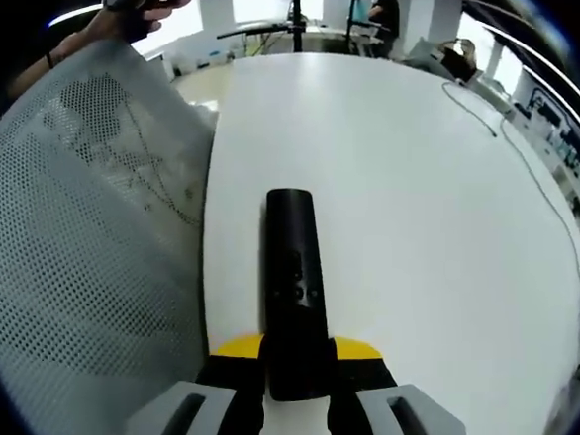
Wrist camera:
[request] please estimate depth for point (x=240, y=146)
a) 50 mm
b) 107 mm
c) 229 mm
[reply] c)
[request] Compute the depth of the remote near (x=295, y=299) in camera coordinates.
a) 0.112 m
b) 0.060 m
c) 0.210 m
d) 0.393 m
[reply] a)
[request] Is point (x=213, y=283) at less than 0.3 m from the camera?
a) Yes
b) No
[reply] a)
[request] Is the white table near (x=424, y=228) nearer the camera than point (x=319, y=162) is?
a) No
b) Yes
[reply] b)
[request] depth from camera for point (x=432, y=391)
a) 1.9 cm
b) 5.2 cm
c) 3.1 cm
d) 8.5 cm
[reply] d)
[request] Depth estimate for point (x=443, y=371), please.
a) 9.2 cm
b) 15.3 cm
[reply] a)
